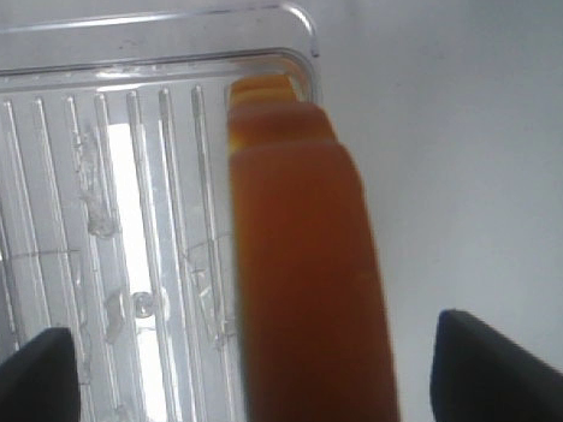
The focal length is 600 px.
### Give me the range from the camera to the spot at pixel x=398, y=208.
201 millimeters.

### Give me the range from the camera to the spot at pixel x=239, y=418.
224 millimeters.

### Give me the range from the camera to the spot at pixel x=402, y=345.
214 millimeters.

